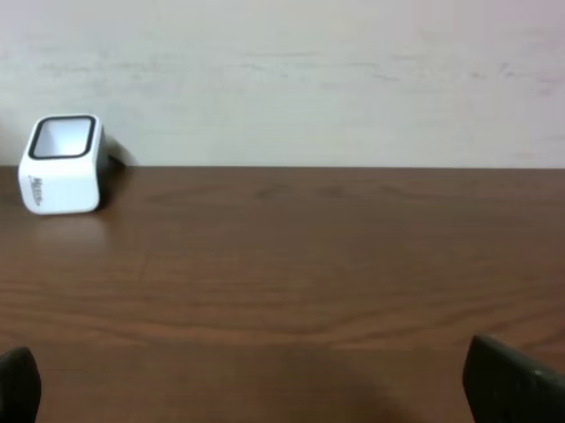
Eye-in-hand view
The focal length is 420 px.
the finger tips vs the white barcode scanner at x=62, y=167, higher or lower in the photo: lower
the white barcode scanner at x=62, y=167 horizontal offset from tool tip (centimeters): left: 20.6
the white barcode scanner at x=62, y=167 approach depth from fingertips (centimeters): 38.1
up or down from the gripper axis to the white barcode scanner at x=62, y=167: down
